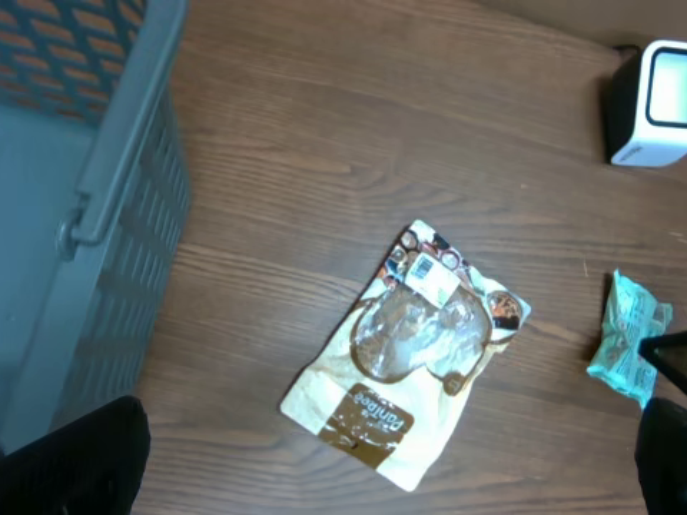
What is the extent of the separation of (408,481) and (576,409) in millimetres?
199

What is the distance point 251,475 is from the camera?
44.3 centimetres

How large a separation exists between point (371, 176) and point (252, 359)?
0.746 ft

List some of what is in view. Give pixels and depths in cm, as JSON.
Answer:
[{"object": "pouch", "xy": [405, 344], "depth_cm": 45.1}]

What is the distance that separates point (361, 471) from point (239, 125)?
37.6 centimetres

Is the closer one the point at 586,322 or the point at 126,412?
the point at 126,412

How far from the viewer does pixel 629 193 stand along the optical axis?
1.768 feet

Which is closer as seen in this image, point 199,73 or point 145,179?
point 145,179

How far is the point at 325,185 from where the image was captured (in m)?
0.50

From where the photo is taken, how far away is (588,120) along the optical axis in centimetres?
55.2

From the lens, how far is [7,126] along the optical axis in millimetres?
473

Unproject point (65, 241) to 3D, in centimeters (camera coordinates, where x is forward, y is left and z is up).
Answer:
(22.6, 12.8, 0.8)

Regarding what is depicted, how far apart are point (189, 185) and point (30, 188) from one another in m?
0.15

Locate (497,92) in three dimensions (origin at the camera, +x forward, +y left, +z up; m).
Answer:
(0.547, -0.187, 0.200)

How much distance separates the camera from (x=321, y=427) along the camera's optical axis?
44.2 cm

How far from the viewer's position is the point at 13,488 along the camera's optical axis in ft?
0.22

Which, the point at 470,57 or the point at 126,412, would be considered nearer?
the point at 126,412

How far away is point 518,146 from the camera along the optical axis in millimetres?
536
